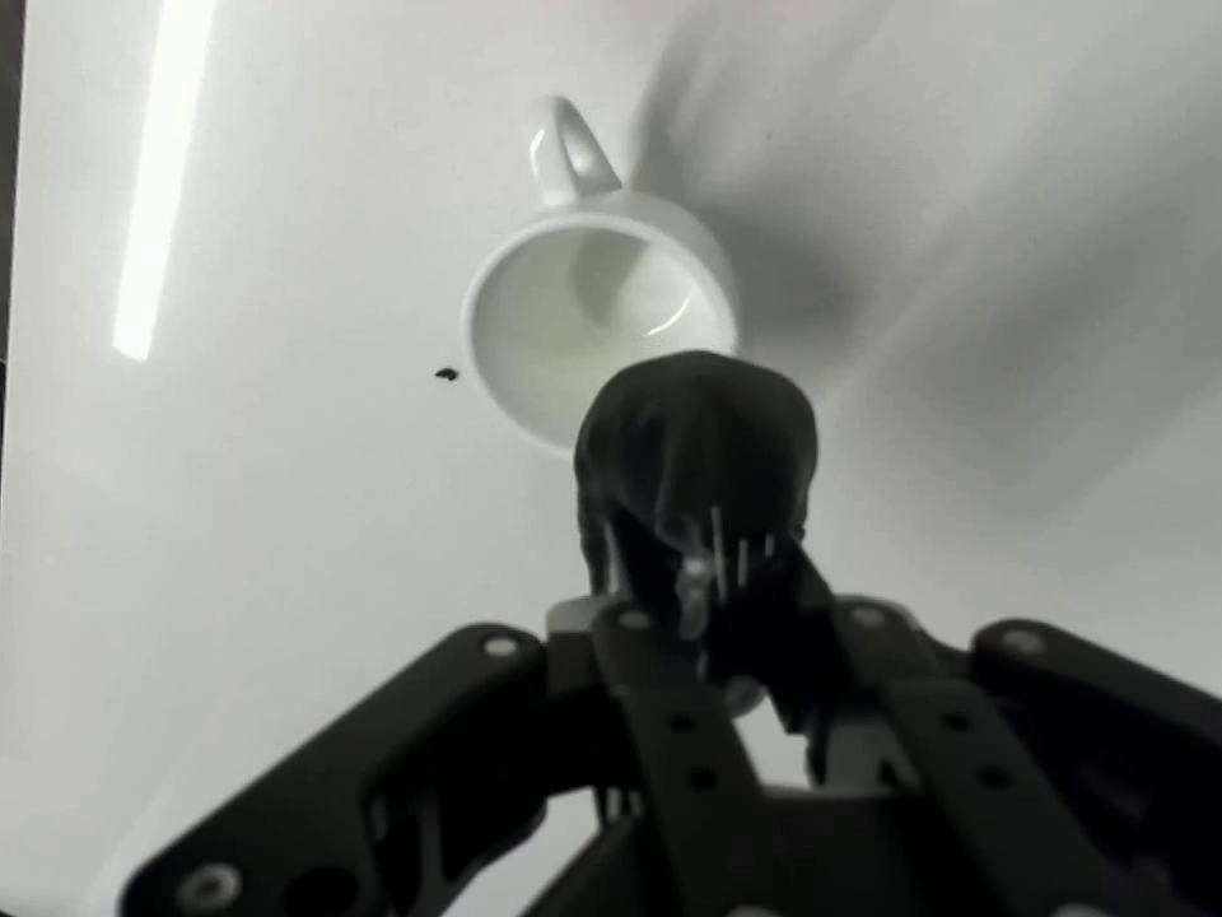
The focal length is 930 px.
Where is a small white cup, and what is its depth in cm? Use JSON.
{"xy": [605, 291], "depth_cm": 23.8}
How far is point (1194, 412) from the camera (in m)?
0.221
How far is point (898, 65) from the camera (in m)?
0.197
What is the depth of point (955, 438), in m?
0.243
